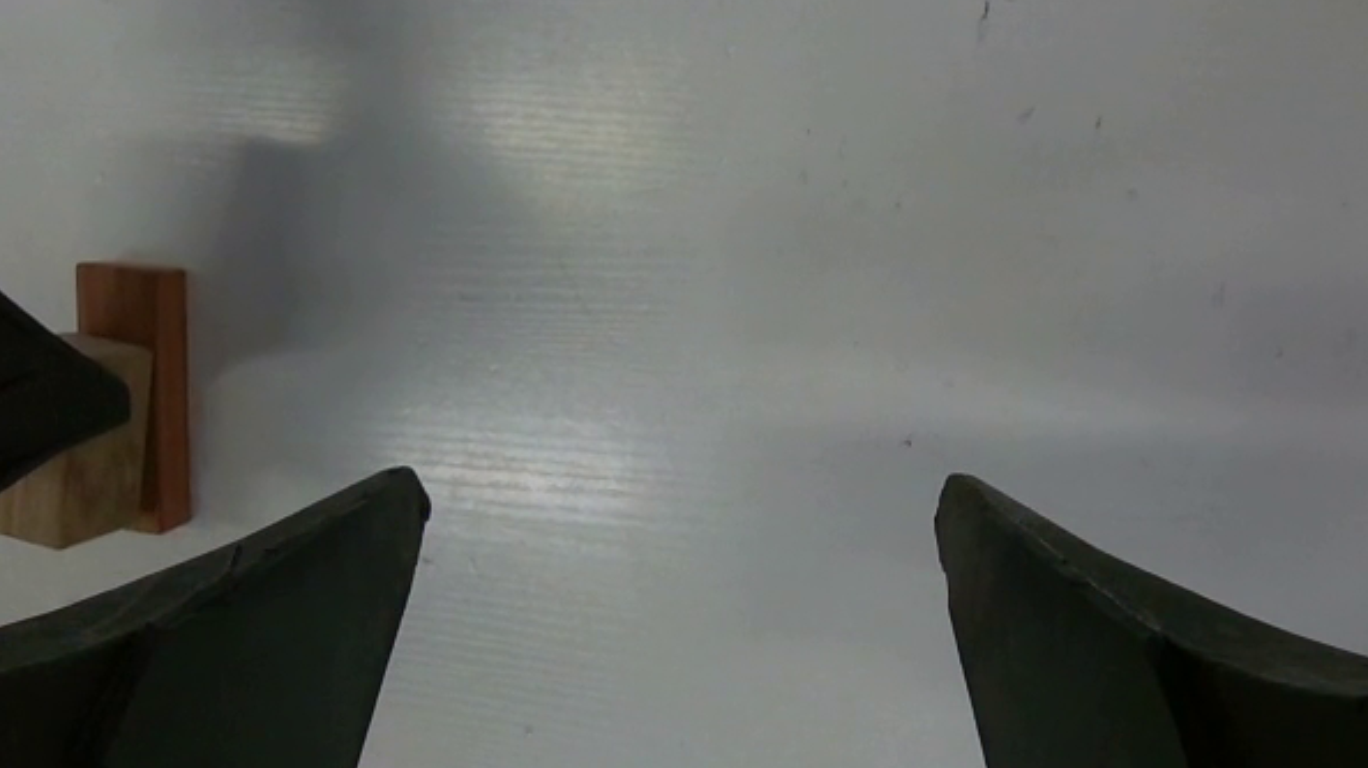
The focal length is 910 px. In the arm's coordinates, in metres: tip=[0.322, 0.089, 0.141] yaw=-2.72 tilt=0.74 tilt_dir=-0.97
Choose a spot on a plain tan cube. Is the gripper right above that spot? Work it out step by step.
Plain tan cube: pixel (81, 497)
Where the gripper would land: (765, 381)
Offset right in the picture: about -0.204 m
Offset up in the picture: about -0.034 m
Picture right, in the arm's axes = (cos(yaw), sin(yaw)) = (cos(-2.72), sin(-2.72)) = (-0.912, -0.409)
Picture up, in the arm's axes = (-sin(yaw), cos(yaw)) = (0.409, -0.912)
Move = offset right * picture right + offset up * picture up = -0.204 * (-0.912, -0.409) + (-0.034) * (0.409, -0.912) = (0.172, 0.114) m
New position = tip + move = (0.322, 0.089) + (0.172, 0.114) = (0.494, 0.203) m
Distance to move = sqrt(0.172^2 + 0.114^2) = 0.206 m
Lined up (within 0.02 m)? 0.206 >= 0.02, so no
